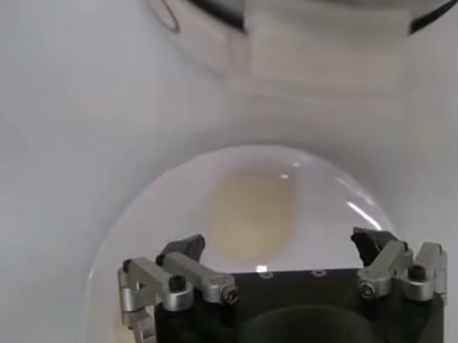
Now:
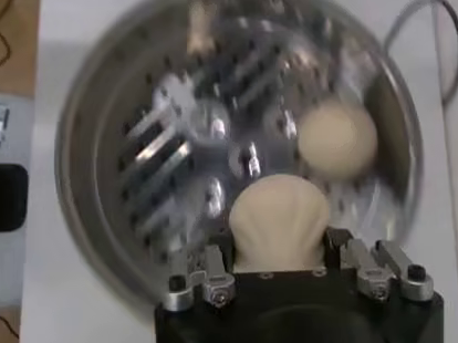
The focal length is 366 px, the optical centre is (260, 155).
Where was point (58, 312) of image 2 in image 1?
[24, 99]
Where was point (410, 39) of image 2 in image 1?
out of view
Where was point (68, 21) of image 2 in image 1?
out of view
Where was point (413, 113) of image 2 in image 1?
out of view
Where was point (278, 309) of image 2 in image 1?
on the gripper
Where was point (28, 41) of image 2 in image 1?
out of view
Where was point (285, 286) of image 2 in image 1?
on the gripper
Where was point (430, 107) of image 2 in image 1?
out of view
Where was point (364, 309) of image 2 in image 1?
on the gripper
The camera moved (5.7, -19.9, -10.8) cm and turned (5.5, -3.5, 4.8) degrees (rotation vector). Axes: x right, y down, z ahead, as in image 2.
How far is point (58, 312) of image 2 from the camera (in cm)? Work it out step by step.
In image 1: (24, 99)
Lens distortion: small
Without the rotation = (24, 99) rotated by (-5.5, 3.5, -4.8) degrees = (54, 154)
Parallax in y = 154 - 312 = -158 px
Pixels from centre = 154 - 155 = -1 px
Depth = (focal length * move down - pixels from centre * move ahead) / parallax = (366 * (-19.9) - (-1) * (-10.8)) / (-158) = (-7283.4 - 10.8) / (-158) = -7294.2 / (-158) = 46.2 cm
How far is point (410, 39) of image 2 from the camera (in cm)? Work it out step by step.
In image 1: out of view, so can't triangulate
Depth by eye: about 52.6 cm
